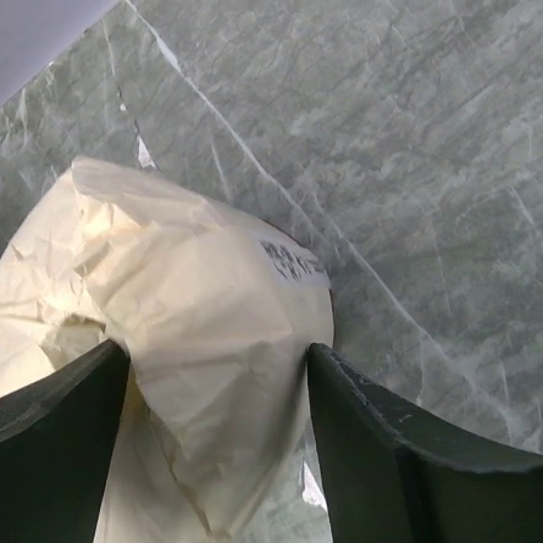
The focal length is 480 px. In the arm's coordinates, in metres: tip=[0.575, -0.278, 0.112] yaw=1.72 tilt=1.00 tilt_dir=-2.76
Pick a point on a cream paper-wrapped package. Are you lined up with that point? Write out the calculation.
Cream paper-wrapped package: at (216, 304)
Spot straight below the gripper: (216, 352)
Offset right in the picture ≈ 0.013 m
Offset up in the picture ≈ 0.012 m
Picture right, in the arm's axes = (cos(yaw), sin(yaw)) = (cos(1.72), sin(1.72)) = (-0.149, 0.989)
Picture up, in the arm's axes = (-sin(yaw), cos(yaw)) = (-0.989, -0.149)
Move = offset right * picture right + offset up * picture up = 0.013 * (-0.149, 0.989) + 0.012 * (-0.989, -0.149) = (-0.014, 0.011) m
New position = tip + move = (0.575, -0.278) + (-0.014, 0.011) = (0.561, -0.267) m
Distance to move = sqrt((-0.014)^2 + 0.011^2) = 0.018 m
Lined up (within 0.02 m)? 0.018 < 0.02, so yes
